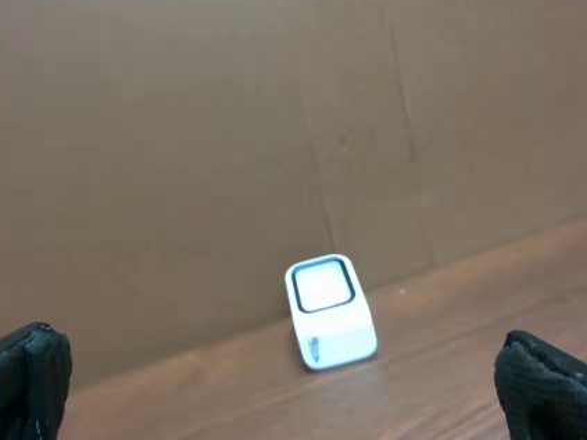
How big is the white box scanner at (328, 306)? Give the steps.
Actual size ~ 14.1 cm
Opposite edges: (316, 258), (344, 364)
Size in pixels = sqrt((344 - 316)**2 + (364 - 258)**2) = 110 px
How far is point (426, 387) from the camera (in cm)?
46.4
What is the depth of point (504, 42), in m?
0.63
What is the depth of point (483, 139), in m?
0.66
